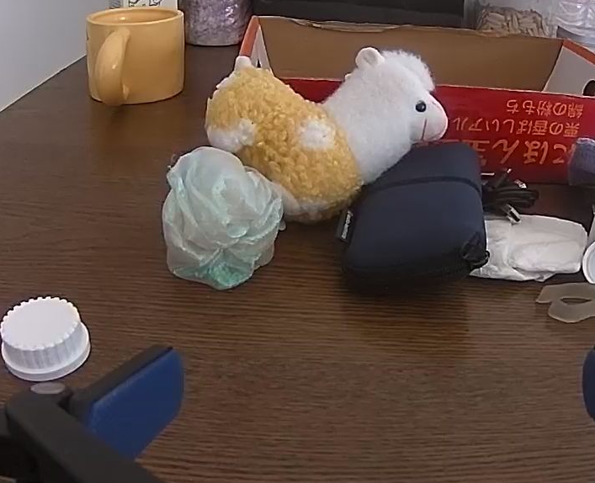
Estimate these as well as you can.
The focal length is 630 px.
<question>The spot at column 529, row 178 is less than 22 cm from camera, true?</question>
<answer>No</answer>
<question>From the camera's point of view, is the spot at column 111, row 129 more than 100 cm away?</question>
<answer>No</answer>
<question>How far from the camera would you say the spot at column 244, row 432 is?</question>
<answer>23.2 cm</answer>
<question>Which of the spot at column 71, row 77 and the spot at column 195, row 304 is the camera farther from?</question>
<answer>The spot at column 71, row 77</answer>
<question>Please identify which of the spot at column 397, row 432 and the spot at column 460, row 54 is nearest the camera.</question>
<answer>The spot at column 397, row 432</answer>
<question>So how far is the spot at column 397, row 432 from the spot at column 460, row 54?</question>
<answer>47.9 cm</answer>
